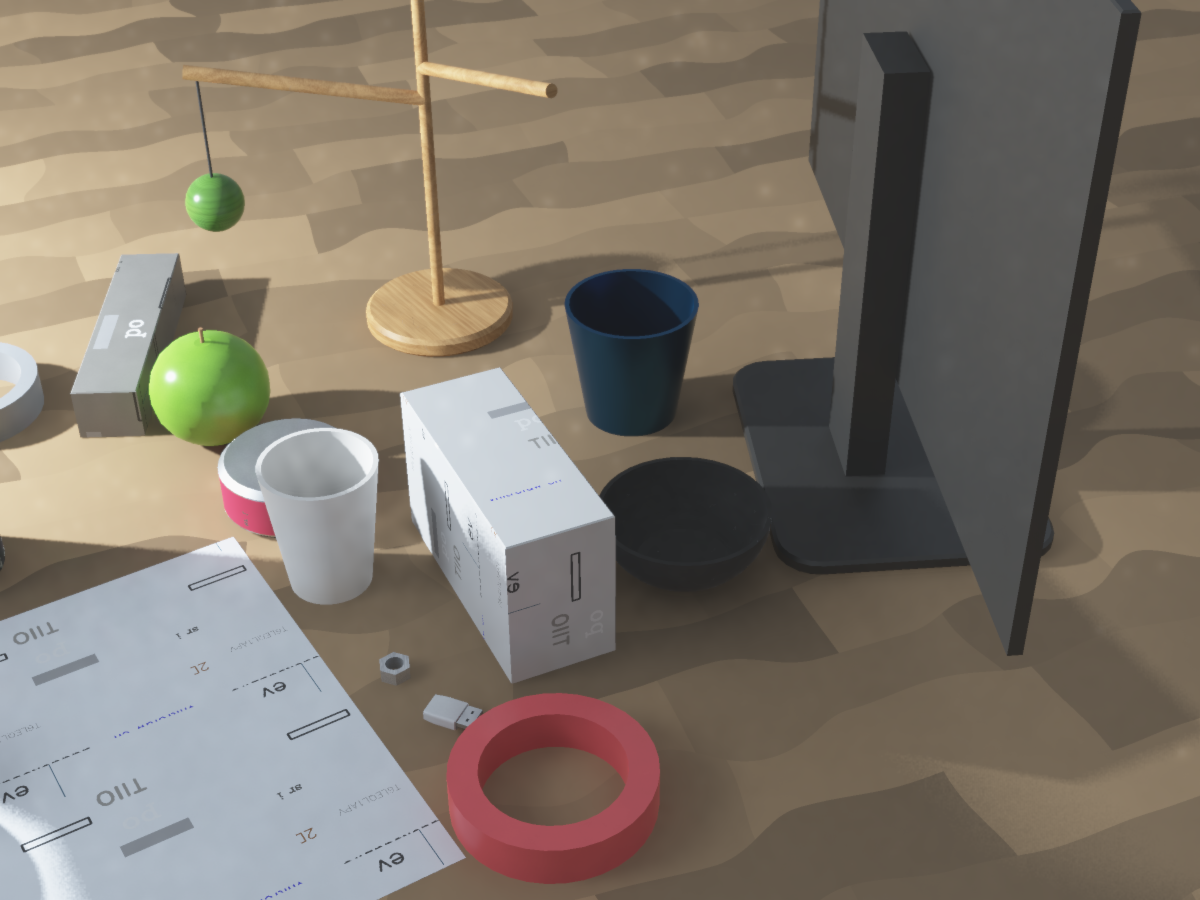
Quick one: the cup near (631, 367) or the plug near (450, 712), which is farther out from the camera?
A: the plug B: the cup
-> B
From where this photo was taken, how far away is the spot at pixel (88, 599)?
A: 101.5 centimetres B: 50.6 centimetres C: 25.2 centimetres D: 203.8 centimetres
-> A
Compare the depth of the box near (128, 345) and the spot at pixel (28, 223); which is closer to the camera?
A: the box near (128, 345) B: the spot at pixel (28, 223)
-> A
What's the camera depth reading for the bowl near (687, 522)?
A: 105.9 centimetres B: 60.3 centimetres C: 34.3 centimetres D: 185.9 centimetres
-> A
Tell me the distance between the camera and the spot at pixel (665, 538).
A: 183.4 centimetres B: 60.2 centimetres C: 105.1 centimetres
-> C
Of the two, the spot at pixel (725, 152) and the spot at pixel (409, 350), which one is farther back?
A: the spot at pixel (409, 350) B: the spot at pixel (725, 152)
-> B
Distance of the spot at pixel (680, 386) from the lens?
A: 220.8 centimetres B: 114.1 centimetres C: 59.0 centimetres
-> B
